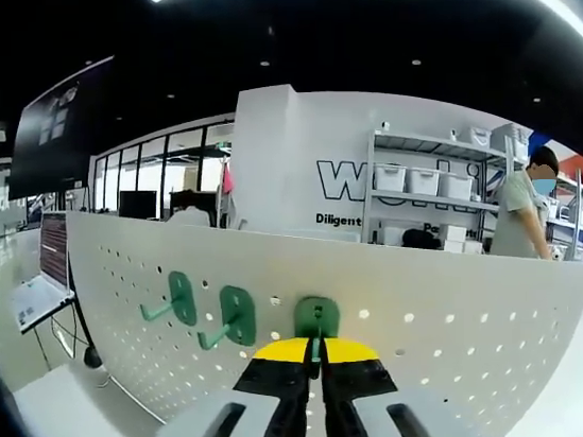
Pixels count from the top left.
Input: Which one's nearer, pixel (366, 366) or pixel (326, 159)?
[A] pixel (366, 366)
[B] pixel (326, 159)
Output: [A]
Input: Distance of pixel (359, 122) from the lens?
[A] 1.30 meters
[B] 2.42 meters
Output: [B]
Input: How far off is pixel (146, 172) from pixel (485, 207)?
[A] 5.96 meters
[B] 8.82 meters
Output: [A]
Input: Which is farther away in this picture, pixel (485, 207) or pixel (296, 179)?
[A] pixel (296, 179)
[B] pixel (485, 207)
Output: [A]
Input: Estimate how far pixel (296, 179) lies from pixel (326, 159) in the physical scene.
[A] 0.43 meters
[B] 0.30 meters
Output: [A]
